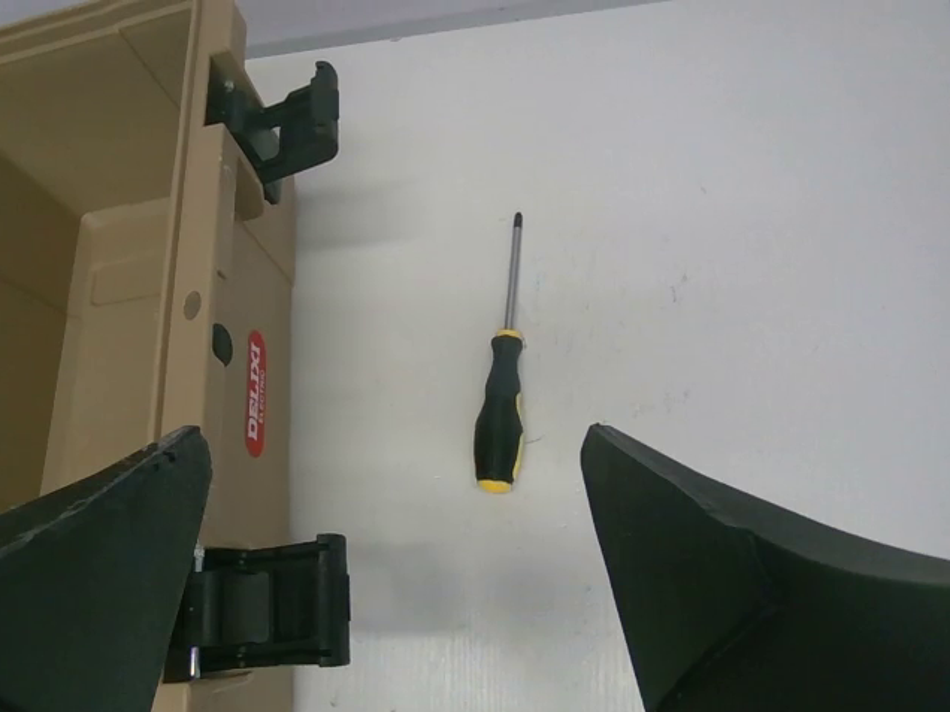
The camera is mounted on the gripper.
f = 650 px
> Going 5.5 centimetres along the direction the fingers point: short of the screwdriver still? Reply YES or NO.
YES
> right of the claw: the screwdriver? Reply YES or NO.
YES
